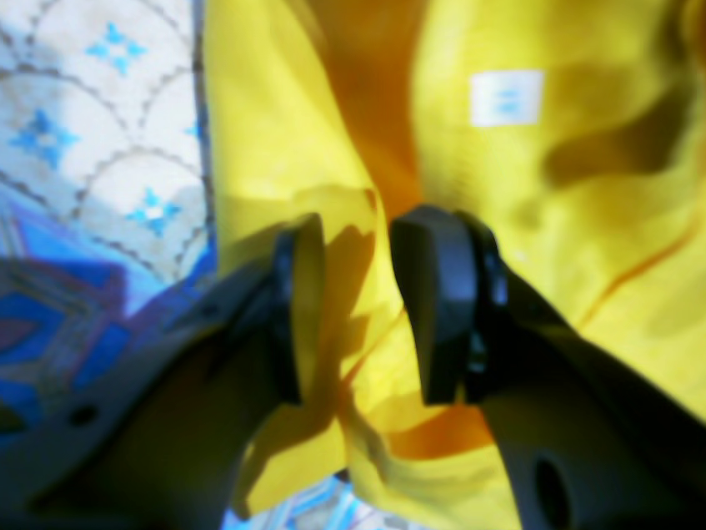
Would you say the spot at pixel x=308, y=23 lies more than 28 centimetres from where the camera is? (Y/N)
N

Would you say the spot at pixel x=155, y=247 lies more than 7 centimetres from where the camera is? (Y/N)
Y

Would you say the spot at pixel x=48, y=268 lies more than 20 centimetres from where the camera is? (Y/N)
N

Would you say the spot at pixel x=127, y=4 lies more than 8 centimetres from where the camera is? (Y/N)
Y

Would you say the spot at pixel x=77, y=209 lies more than 22 centimetres from where the camera is? (Y/N)
N

Would you say the spot at pixel x=114, y=179 lies more than 20 centimetres from where the camera is? (Y/N)
N

What's the z-distance of the spot at pixel x=7, y=268 from the camera (centimeters)?
11.4 centimetres

how far is the spot at pixel x=127, y=4 from the spot at pixel x=308, y=23 in real life
(Unit: centimeters)
4.6 centimetres

